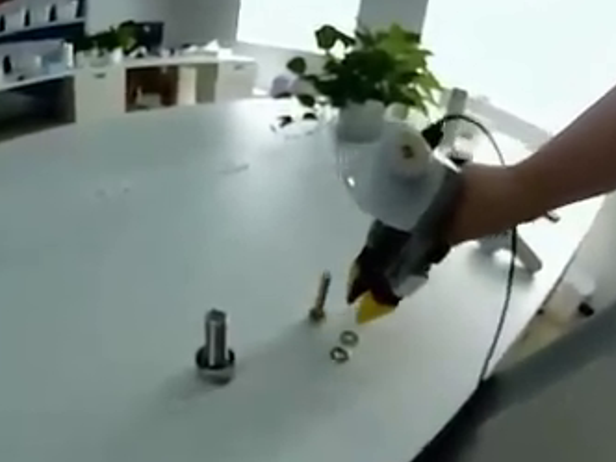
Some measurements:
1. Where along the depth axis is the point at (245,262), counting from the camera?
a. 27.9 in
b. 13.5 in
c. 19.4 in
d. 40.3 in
c
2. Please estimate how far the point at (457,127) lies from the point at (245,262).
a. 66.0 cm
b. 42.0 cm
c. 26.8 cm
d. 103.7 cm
d
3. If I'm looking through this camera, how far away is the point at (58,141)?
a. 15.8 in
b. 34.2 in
b
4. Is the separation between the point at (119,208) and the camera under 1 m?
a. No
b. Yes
b
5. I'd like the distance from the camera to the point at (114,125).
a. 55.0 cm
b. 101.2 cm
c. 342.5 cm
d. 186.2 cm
b
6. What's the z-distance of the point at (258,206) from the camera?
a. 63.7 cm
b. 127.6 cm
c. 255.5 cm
a
